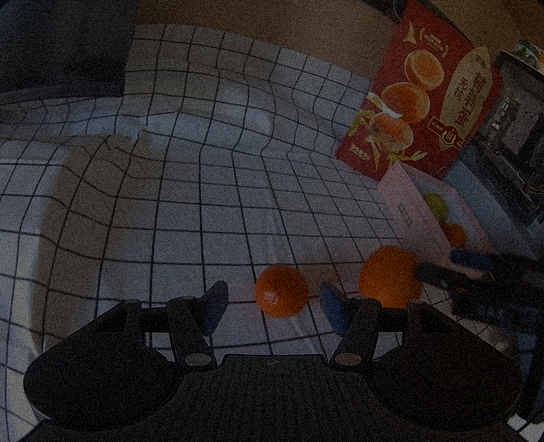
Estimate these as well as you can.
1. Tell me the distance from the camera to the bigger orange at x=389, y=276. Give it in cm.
20.6 cm
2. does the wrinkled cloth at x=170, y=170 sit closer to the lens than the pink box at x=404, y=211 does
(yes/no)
yes
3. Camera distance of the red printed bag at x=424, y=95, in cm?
33.2 cm
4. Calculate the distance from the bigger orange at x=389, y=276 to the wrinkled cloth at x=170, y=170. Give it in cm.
27.2 cm
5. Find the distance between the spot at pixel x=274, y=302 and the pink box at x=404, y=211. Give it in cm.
28.2 cm
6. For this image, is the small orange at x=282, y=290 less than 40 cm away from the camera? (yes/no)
yes
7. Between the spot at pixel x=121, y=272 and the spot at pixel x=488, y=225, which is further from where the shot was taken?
the spot at pixel x=488, y=225
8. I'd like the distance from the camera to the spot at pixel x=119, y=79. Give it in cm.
20.2 cm
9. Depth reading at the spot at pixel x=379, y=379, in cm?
5.0 cm
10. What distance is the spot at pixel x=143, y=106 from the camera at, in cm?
29.6 cm
